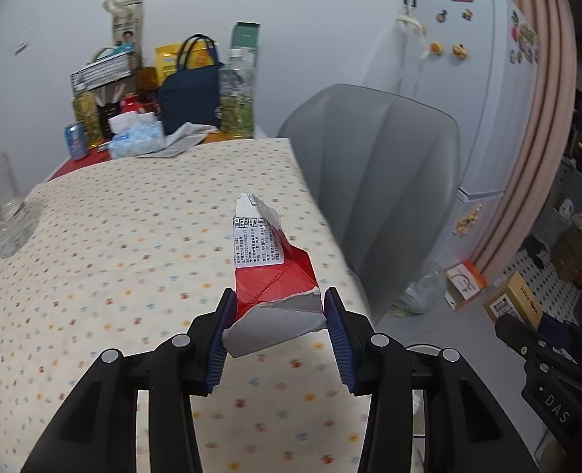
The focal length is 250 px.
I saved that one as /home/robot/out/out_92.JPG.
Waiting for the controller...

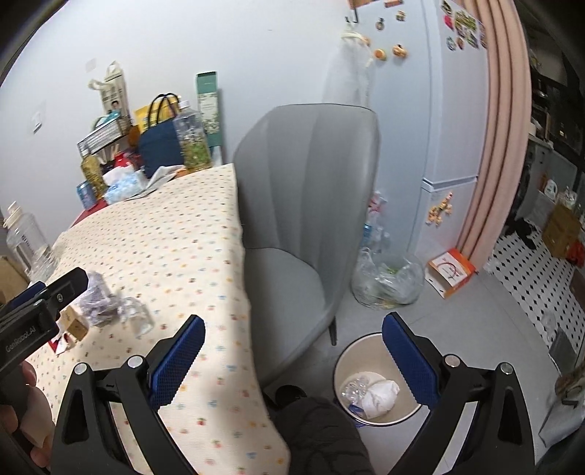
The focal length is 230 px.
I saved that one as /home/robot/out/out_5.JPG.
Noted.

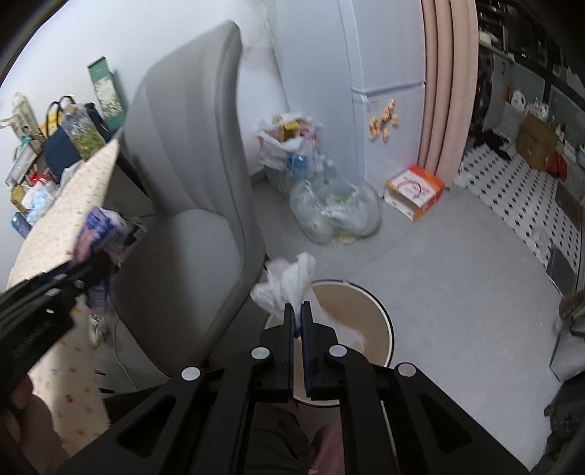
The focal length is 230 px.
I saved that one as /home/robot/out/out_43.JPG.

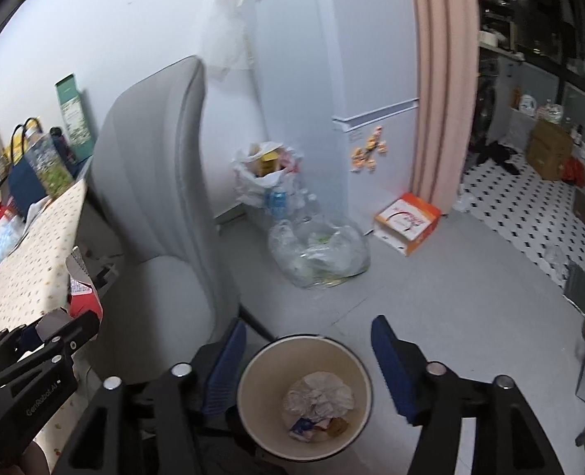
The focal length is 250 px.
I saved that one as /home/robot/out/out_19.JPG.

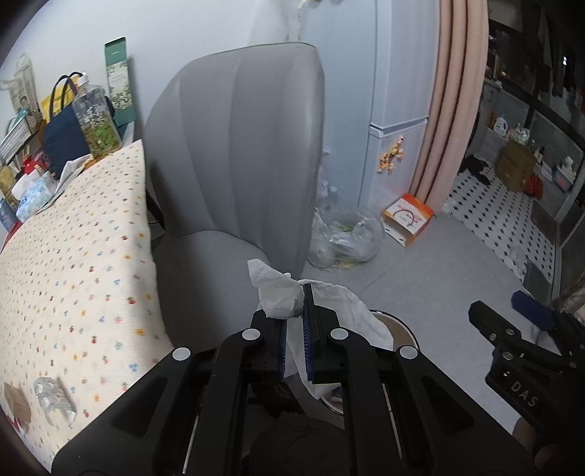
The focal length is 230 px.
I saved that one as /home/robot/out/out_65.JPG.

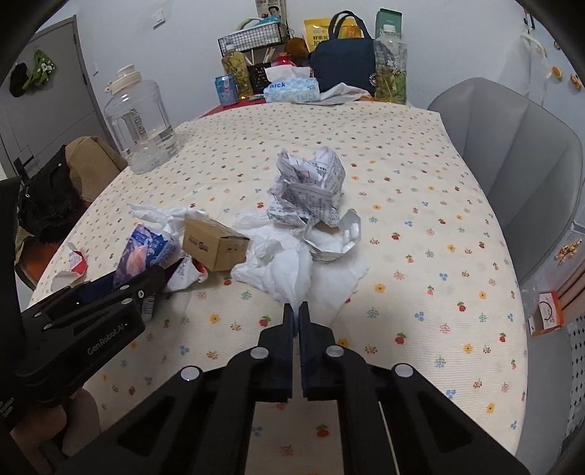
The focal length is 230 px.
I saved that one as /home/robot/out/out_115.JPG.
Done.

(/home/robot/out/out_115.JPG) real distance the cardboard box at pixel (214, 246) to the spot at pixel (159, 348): 8.9 centimetres
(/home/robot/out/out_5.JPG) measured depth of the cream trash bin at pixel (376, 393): 56.7 centimetres
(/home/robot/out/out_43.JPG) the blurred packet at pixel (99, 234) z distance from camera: 10.7 centimetres
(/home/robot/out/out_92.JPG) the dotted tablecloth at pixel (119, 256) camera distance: 25.4 centimetres
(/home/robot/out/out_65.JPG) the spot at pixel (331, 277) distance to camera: 98.7 centimetres
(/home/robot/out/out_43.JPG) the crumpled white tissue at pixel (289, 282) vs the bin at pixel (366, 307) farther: The bin
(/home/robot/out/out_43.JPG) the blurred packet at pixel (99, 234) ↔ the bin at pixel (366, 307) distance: 43.8 centimetres
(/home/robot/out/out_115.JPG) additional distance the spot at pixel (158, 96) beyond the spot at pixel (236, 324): 14.8 centimetres
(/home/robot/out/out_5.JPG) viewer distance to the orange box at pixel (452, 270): 99.5 centimetres
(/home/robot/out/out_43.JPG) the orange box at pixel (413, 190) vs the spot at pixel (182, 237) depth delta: 36.8 centimetres
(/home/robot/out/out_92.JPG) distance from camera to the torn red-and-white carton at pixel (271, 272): 13.4 centimetres
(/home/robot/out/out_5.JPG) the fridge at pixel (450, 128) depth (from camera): 60.1 centimetres
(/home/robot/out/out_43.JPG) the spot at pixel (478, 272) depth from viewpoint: 73.6 centimetres
